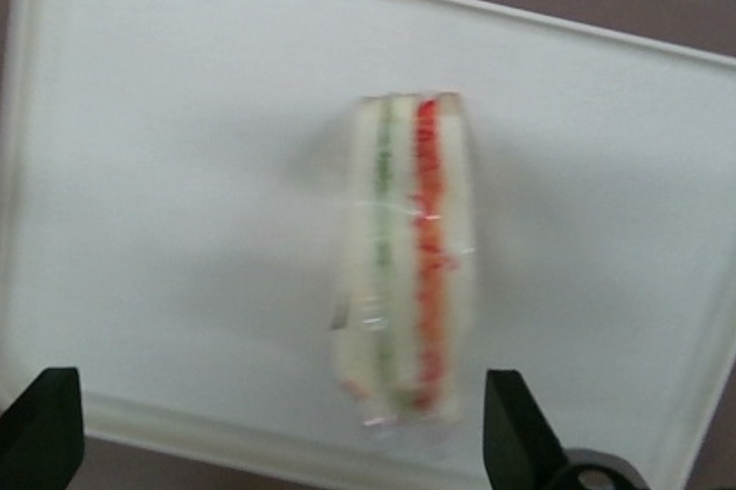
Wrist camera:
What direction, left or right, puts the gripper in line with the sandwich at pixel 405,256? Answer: Right.
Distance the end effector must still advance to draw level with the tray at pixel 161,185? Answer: Roughly 18.5 cm.
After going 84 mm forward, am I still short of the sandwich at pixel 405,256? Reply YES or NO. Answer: YES.
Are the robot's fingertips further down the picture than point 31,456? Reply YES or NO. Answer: NO.
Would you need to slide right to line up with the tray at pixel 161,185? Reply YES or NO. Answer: NO.
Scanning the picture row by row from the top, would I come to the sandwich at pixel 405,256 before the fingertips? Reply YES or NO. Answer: YES.
